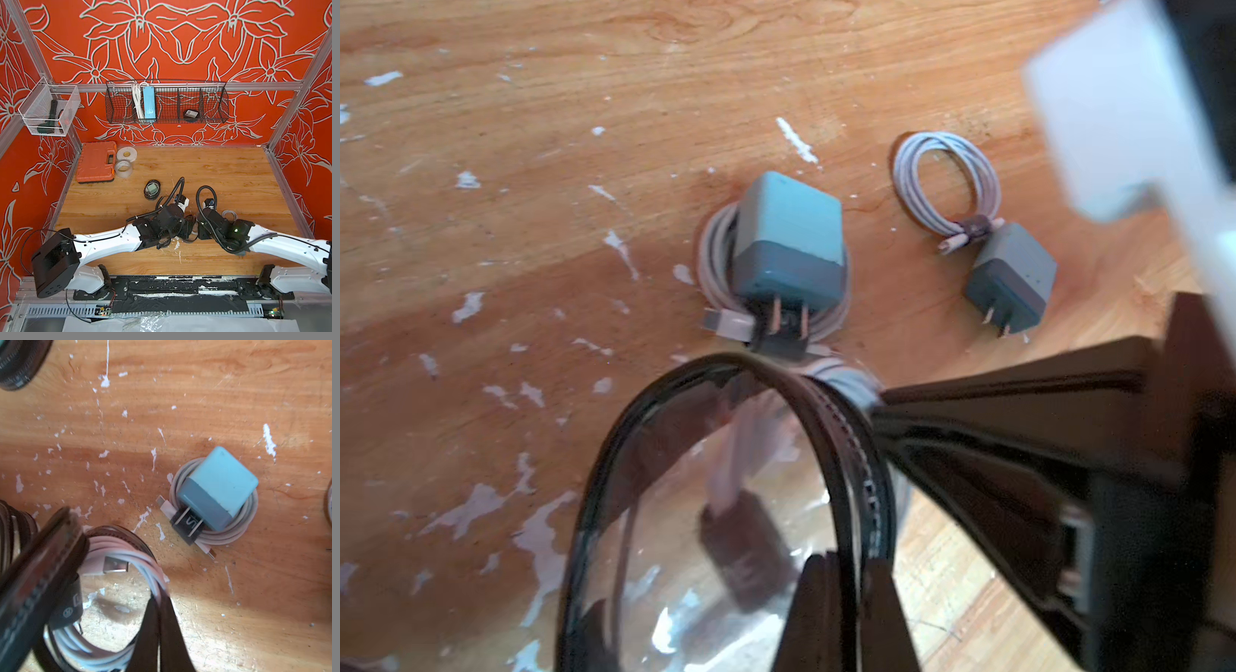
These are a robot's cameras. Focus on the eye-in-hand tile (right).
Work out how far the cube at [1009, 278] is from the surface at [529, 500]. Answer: 227 millimeters
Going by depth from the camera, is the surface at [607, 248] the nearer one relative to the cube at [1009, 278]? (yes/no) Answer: yes
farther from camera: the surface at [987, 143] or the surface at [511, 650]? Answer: the surface at [987, 143]
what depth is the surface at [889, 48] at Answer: 298 millimeters
